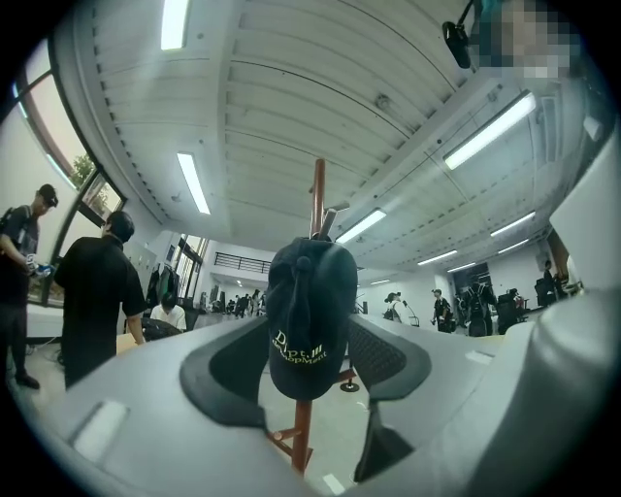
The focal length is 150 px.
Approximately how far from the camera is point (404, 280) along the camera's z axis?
202.47 inches

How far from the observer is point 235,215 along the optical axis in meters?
2.704

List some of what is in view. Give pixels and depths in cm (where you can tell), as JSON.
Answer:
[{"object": "cap", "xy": [310, 319]}, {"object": "rack pole", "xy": [316, 189], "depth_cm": 37.0}]

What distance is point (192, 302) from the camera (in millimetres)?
1834

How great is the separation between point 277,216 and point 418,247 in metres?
3.821

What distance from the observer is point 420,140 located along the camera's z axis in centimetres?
103.0

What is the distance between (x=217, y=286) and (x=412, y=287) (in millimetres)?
8271

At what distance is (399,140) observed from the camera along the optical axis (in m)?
1.197

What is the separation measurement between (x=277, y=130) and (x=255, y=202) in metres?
1.309

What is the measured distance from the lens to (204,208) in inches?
74.87

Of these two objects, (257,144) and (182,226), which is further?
(182,226)

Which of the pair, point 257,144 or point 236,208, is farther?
point 236,208

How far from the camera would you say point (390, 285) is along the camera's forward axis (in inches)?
211.99

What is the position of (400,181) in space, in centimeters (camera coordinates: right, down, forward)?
(126.5, -90.5, 170.6)

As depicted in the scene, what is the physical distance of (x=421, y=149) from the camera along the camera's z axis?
1.075 meters

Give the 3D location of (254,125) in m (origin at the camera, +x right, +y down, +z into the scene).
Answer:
(-0.539, -1.231, 1.178)

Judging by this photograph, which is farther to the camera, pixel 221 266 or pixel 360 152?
pixel 221 266

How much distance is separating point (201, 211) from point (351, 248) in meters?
3.545
